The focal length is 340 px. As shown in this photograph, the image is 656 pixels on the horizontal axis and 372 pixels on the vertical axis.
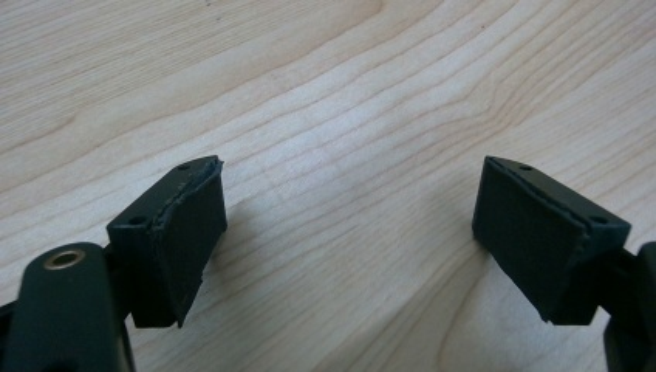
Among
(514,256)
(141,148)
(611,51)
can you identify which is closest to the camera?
(514,256)

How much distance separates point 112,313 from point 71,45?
0.430ft

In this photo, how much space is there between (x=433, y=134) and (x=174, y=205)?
3.46 inches

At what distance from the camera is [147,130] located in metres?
0.117

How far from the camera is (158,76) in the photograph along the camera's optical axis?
12.7 centimetres

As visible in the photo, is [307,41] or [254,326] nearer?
[254,326]

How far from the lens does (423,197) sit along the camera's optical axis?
108 mm

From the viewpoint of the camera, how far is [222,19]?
0.460 ft

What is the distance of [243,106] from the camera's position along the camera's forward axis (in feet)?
0.400

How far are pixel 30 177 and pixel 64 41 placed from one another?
6.1 cm

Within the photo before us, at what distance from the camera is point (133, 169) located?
11.1 centimetres

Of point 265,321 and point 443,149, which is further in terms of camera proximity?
point 443,149

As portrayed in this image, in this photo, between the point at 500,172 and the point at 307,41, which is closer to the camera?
the point at 500,172

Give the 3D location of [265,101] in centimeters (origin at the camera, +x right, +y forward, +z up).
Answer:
(-2.2, 12.3, 3.1)

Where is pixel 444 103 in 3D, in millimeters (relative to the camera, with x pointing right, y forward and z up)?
(44, 124, 30)

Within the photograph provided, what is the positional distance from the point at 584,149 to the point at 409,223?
2.76 inches

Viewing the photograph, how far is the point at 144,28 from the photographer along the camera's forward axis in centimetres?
13.7

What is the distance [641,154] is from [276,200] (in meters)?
0.127

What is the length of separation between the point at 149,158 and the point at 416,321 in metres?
0.099

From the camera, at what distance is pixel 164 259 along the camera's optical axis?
0.210 ft

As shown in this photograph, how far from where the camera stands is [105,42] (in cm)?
13.4

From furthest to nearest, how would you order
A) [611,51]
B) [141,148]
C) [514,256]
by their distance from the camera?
1. [611,51]
2. [141,148]
3. [514,256]

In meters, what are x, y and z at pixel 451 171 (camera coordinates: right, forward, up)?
(0.042, 0.112, 0.005)
